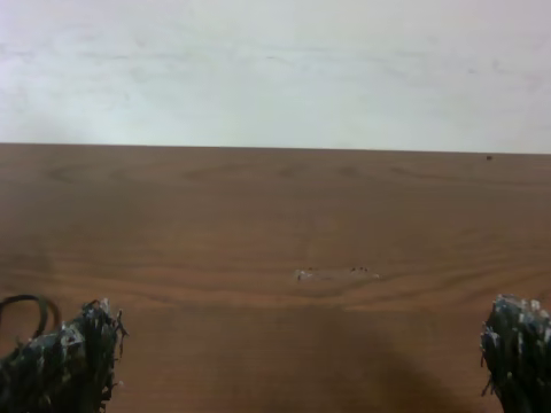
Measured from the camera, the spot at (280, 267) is 35 centimetres away.
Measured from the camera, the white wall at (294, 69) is 54 centimetres away.
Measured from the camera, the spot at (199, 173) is 53 centimetres away.
